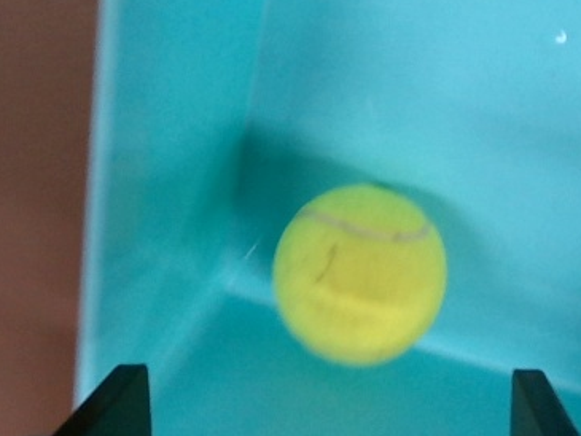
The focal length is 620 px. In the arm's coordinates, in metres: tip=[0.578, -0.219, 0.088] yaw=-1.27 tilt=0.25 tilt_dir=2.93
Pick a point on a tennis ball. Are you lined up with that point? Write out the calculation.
Tennis ball: at (360, 260)
Where the gripper would land: (372, 242)
Gap right in the picture ≈ -0.004 m
Gap up in the picture ≈ -0.007 m
Picture right, in the arm's axes = (cos(yaw), sin(yaw)) = (cos(-1.27), sin(-1.27)) = (0.296, -0.955)
Picture up, in the arm's axes = (-sin(yaw), cos(yaw)) = (0.955, 0.296)
Move = gap right × picture right + gap up × picture up = -0.004 × (0.296, -0.955) + (-0.007) × (0.955, 0.296) = (-0.008, 0.002) m
Target = tip + move = (0.578, -0.219) + (-0.008, 0.002) = (0.570, -0.217) m
Length of the move = √((-0.008)² + 0.002²) = 0.008 m
Lined up (within 0.02 m)? 0.008 < 0.02, so yes
